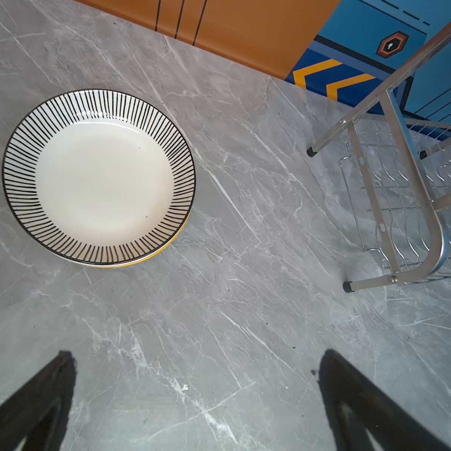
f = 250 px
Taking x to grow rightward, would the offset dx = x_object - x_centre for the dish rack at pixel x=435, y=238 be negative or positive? positive
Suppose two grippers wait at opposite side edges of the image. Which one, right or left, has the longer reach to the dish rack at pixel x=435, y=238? left
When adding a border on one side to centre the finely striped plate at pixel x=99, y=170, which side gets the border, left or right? left
